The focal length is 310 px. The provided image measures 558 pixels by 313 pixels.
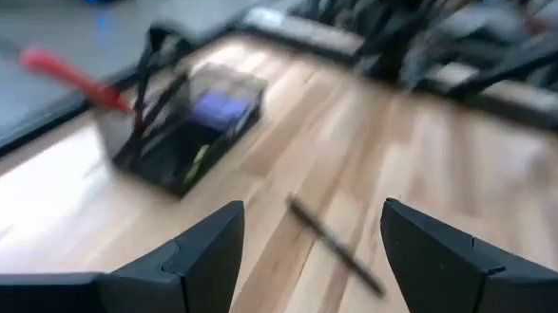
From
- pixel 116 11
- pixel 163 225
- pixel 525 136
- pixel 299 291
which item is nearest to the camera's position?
pixel 299 291

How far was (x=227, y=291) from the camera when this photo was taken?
8.5 cm

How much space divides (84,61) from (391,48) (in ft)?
7.138

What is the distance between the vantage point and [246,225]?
12.80 inches

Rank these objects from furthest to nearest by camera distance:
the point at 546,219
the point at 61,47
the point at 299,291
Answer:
the point at 61,47, the point at 546,219, the point at 299,291

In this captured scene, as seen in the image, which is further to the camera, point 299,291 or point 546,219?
point 546,219

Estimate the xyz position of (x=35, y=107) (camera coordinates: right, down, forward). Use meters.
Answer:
(-1.290, -0.259, 1.667)

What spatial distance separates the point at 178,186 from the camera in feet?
1.117

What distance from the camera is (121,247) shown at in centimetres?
29.1

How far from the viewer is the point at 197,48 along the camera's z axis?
2.015 feet

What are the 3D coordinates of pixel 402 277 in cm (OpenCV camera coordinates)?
(3.6, 3.6, 8.8)

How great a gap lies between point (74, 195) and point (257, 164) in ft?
0.662

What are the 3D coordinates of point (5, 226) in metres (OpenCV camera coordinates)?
(-0.257, 0.066, 0.295)

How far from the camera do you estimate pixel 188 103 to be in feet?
1.241

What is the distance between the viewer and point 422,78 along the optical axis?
1.923 ft

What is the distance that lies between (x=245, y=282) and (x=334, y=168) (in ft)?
0.632

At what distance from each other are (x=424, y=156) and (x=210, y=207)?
314 mm

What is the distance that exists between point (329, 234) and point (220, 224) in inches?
10.37

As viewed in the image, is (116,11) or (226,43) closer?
(226,43)

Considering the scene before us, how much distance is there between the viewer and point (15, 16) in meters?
2.437

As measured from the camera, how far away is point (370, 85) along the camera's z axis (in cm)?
59.4

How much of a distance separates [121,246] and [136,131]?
0.384 ft

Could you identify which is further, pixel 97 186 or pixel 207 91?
pixel 207 91
